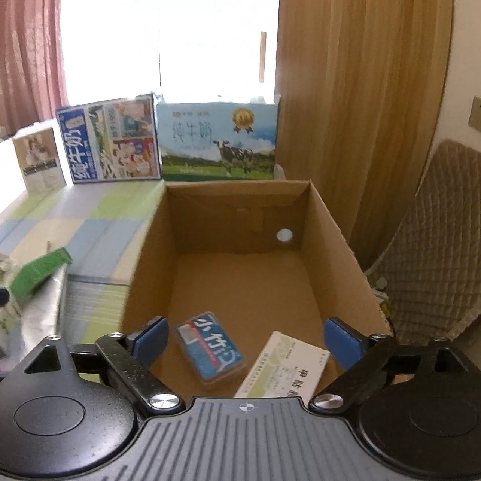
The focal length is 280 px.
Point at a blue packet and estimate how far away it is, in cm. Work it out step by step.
Location: (212, 348)
Edges: (188, 360), (226, 334)
Size in the image = sqrt((226 - 188)^2 + (360 - 334)^2) = 46 px
Physical size ≈ 5.1 cm
Depth = focal length * physical size / size in the image = 280 * 5.1 / 46 = 31.0 cm
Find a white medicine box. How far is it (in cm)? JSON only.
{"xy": [285, 369], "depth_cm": 28.1}
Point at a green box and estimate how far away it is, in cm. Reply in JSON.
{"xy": [39, 271], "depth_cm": 31.9}
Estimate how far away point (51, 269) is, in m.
0.344
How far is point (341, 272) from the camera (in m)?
0.290
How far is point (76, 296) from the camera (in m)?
0.382
